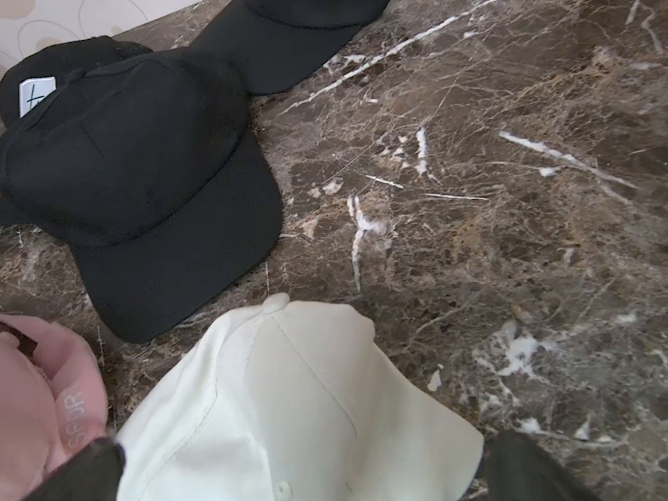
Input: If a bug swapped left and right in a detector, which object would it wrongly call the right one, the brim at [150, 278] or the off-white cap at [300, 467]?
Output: the brim
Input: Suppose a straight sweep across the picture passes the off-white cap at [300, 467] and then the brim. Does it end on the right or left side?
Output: left
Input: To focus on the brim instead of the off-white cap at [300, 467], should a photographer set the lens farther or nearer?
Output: farther
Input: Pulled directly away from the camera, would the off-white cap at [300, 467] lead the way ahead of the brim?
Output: no
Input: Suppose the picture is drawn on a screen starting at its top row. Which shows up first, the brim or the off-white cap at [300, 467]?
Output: the brim
